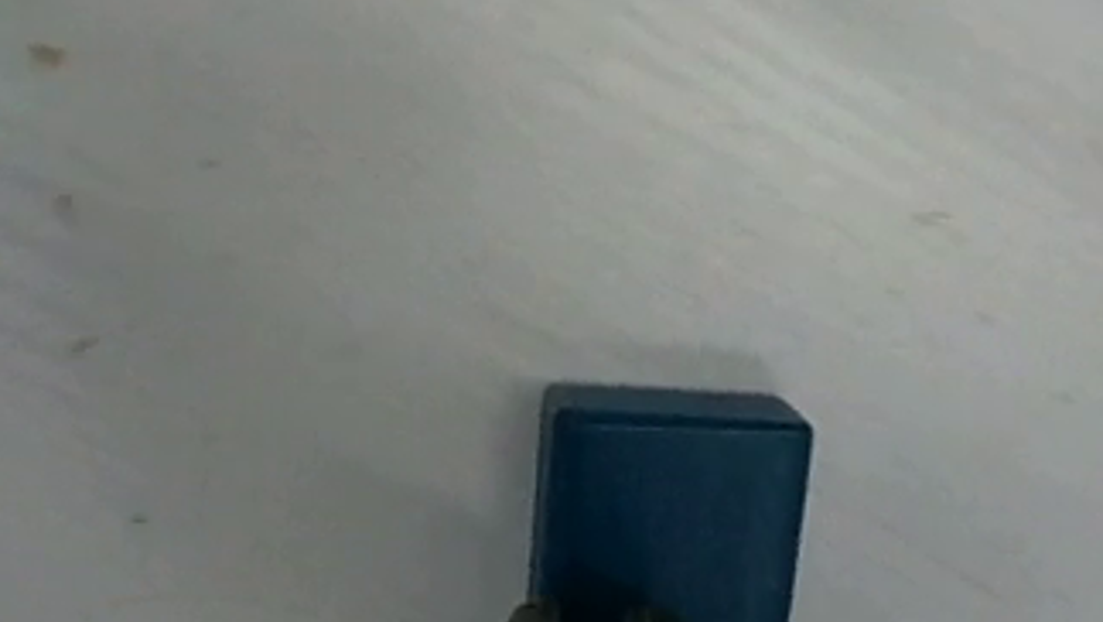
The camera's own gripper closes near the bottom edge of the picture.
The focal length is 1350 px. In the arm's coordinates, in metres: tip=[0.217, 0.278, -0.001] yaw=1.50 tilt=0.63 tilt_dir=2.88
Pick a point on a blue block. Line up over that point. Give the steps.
Blue block: at (671, 490)
Spot straight below the gripper: (602, 602)
Error right in the picture ≈ 0.007 m
Error up in the picture ≈ 0.013 m
Picture right, in the arm's axes = (cos(yaw), sin(yaw)) = (cos(1.50), sin(1.50)) = (0.071, 0.997)
Picture up, in the arm's axes = (-sin(yaw), cos(yaw)) = (-0.997, 0.071)
Move = error right × picture right + error up × picture up = 0.007 × (0.071, 0.997) + 0.013 × (-0.997, 0.071) = (-0.012, 0.008) m
Target = tip + move = (0.217, 0.278) + (-0.012, 0.008) = (0.205, 0.286) m
Distance to move = √((-0.012)² + 0.008²) = 0.014 m
Lined up before moving (within 0.02 m)? 0.014 < 0.02, so yes
